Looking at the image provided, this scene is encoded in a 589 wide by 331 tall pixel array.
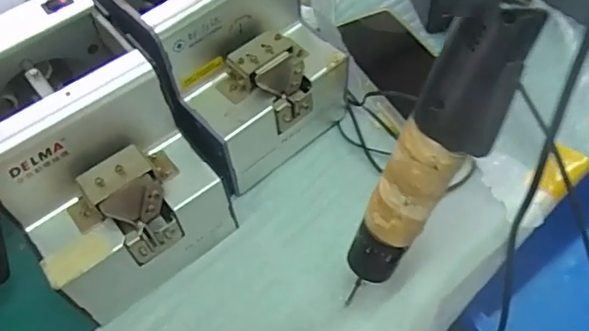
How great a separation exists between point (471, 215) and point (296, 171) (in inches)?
5.59

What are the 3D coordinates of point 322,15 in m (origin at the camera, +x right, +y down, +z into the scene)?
(0.025, -0.134, 0.486)

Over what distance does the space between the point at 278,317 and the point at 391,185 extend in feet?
0.46

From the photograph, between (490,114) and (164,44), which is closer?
(490,114)

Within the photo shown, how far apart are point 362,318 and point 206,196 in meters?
0.14

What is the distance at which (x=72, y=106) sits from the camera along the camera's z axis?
330 millimetres

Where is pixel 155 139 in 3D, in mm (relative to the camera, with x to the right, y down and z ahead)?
(-99, -18, 387)

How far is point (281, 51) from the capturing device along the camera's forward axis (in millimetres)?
402

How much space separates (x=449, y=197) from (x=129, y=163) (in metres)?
0.25

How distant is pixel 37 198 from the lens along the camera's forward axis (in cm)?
34.4

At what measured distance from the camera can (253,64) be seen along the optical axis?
394 mm

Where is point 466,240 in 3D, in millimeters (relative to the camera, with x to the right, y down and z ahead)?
(126, 55, 403)

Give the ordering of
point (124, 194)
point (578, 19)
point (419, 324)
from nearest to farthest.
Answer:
point (124, 194) < point (419, 324) < point (578, 19)

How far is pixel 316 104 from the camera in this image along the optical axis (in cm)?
44.3

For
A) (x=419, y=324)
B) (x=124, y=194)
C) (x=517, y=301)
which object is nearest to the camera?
(x=124, y=194)

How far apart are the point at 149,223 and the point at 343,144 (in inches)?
7.34

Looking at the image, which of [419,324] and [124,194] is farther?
[419,324]

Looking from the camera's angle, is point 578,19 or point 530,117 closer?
point 530,117

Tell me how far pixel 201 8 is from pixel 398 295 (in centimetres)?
24.4

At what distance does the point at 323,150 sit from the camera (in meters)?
0.47

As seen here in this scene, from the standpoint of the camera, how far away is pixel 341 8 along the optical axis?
0.57 metres

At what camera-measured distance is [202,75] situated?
405 millimetres

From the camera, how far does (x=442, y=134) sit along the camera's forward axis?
28.9 cm
